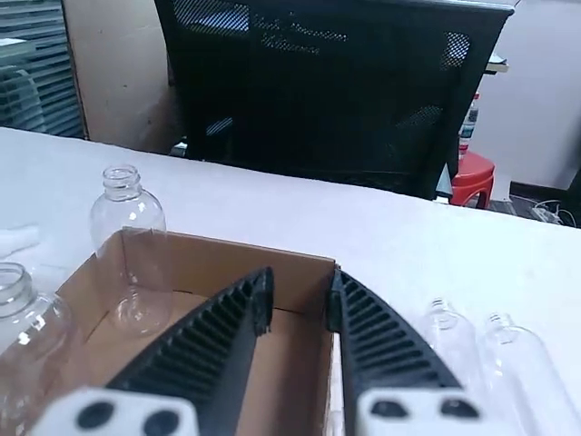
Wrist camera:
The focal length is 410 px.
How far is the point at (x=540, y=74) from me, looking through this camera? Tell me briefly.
Approximately 77.4 in.
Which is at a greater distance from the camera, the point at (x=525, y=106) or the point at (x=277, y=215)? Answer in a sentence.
The point at (x=525, y=106) is deeper.
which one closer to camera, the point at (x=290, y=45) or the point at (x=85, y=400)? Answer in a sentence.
That's the point at (x=85, y=400).
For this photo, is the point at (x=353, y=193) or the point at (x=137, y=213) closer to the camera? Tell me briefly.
The point at (x=137, y=213), I think.
